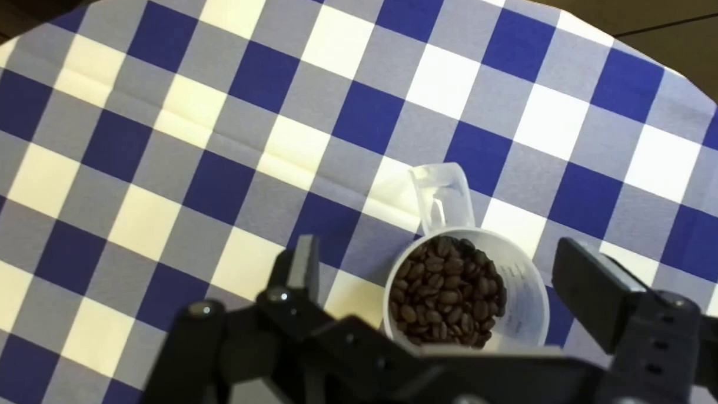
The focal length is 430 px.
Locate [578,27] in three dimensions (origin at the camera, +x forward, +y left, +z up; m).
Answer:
(0.310, -0.156, 0.124)

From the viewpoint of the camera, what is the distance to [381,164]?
0.306 m

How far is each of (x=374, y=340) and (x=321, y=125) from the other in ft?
0.769

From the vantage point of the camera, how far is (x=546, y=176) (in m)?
0.304

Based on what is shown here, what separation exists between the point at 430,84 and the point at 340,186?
97mm

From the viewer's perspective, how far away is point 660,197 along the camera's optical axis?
0.303 m

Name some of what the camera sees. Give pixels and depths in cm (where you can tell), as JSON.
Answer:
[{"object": "handle", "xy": [444, 193]}, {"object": "plastic measuring jug", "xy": [527, 291], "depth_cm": 23.5}]

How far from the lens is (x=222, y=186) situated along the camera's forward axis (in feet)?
1.003

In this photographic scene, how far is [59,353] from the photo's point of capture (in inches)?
11.80

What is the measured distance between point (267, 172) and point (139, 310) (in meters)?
0.132

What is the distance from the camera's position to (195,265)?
0.302 m

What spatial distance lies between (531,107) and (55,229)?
349mm

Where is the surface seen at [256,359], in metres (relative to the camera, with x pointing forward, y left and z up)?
(0.113, 0.027, -0.041)

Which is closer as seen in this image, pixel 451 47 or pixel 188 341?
pixel 188 341

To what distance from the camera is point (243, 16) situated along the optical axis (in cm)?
31.4

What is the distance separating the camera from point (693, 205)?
0.991 feet

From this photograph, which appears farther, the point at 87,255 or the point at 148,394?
the point at 87,255

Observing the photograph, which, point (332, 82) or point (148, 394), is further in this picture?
point (332, 82)
